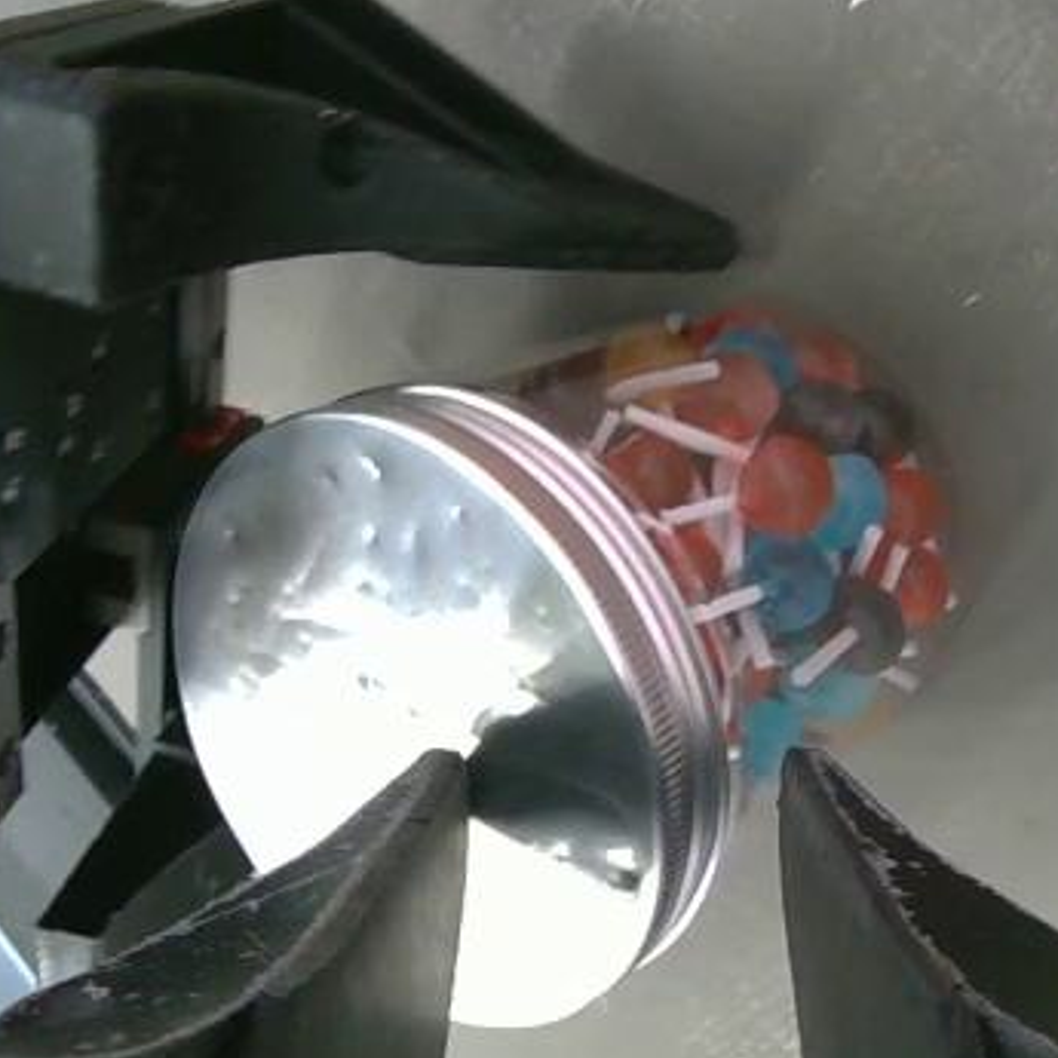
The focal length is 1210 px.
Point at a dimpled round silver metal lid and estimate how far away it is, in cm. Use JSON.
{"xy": [415, 575], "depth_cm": 14.3}
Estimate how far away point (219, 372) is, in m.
0.217
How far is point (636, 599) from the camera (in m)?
0.136
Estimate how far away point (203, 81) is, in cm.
12.7
